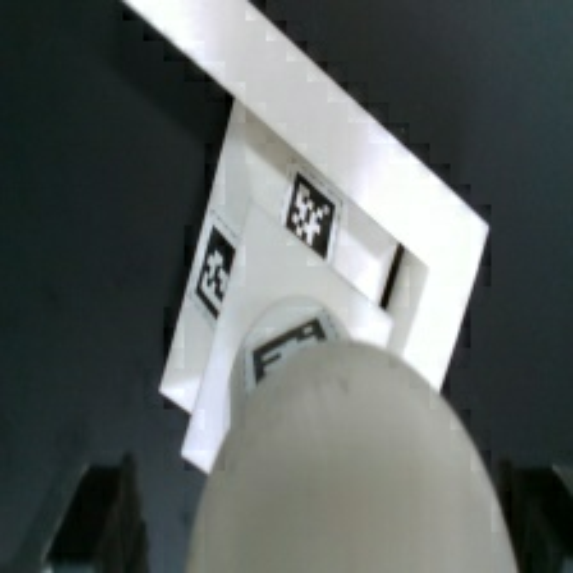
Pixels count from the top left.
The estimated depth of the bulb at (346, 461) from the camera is 6.2 centimeters.
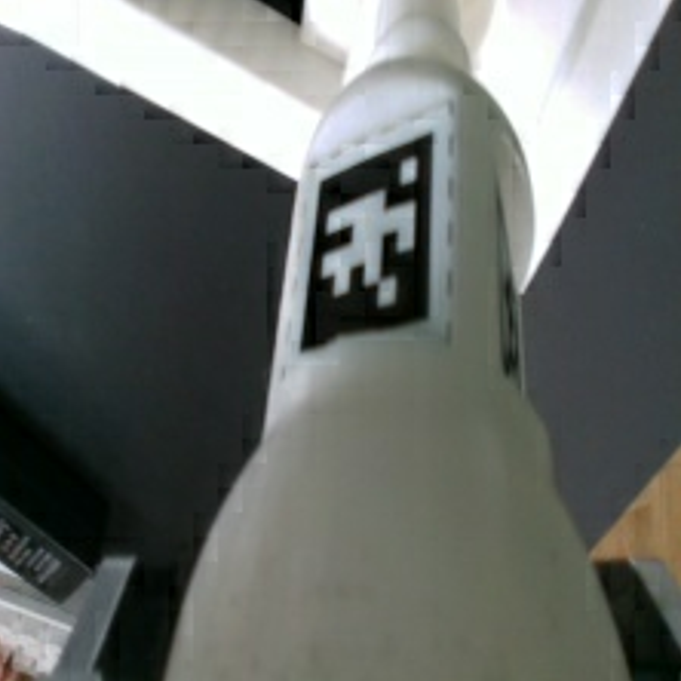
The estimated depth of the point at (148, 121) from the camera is 22.0 centimeters.
